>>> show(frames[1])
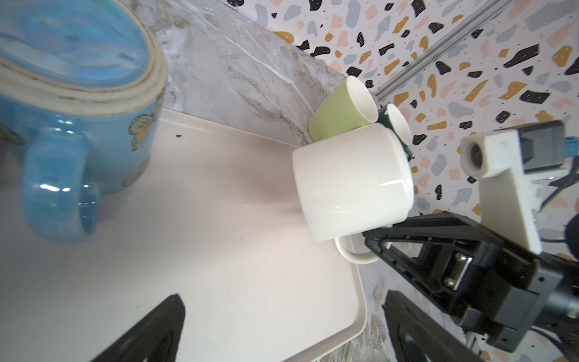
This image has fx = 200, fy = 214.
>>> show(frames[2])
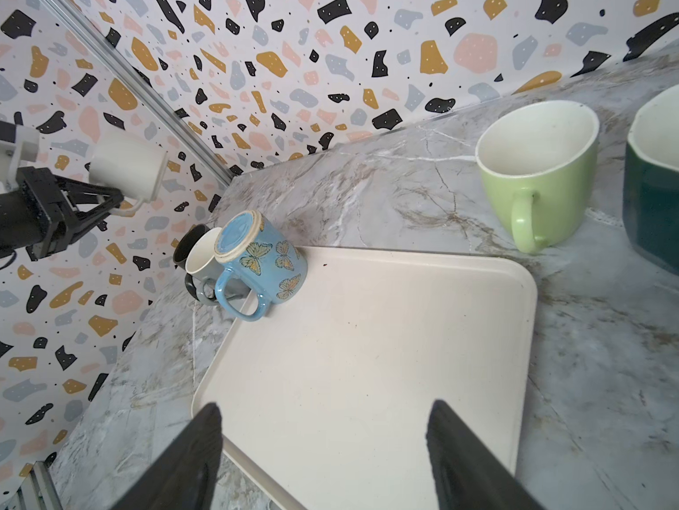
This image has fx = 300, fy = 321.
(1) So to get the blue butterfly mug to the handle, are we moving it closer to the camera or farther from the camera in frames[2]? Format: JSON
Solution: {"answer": "closer"}
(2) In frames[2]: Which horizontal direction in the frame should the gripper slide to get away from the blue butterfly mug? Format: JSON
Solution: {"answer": "right"}
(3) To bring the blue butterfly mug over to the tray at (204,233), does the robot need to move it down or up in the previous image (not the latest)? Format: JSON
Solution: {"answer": "down"}
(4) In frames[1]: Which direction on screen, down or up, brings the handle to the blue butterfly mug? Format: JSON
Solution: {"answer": "up"}
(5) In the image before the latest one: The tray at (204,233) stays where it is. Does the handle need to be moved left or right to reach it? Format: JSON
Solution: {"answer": "right"}
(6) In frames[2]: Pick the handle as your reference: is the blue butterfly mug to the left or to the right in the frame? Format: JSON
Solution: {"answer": "left"}
